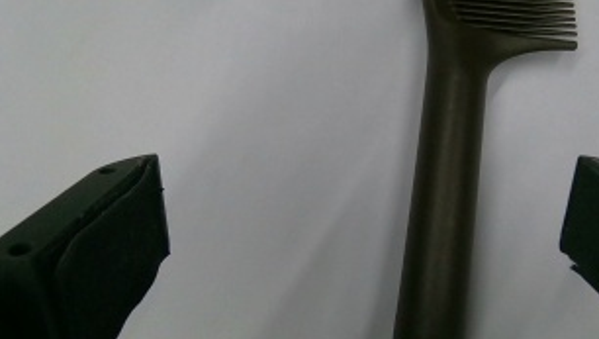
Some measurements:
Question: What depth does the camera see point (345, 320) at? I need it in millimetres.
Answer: 129 millimetres

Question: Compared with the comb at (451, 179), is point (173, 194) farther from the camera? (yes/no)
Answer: Yes

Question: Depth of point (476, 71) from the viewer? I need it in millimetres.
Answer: 124 millimetres

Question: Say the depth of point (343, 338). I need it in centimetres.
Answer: 12.8 centimetres

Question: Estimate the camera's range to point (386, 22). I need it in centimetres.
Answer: 14.9 centimetres

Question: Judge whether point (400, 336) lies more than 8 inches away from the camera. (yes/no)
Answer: No

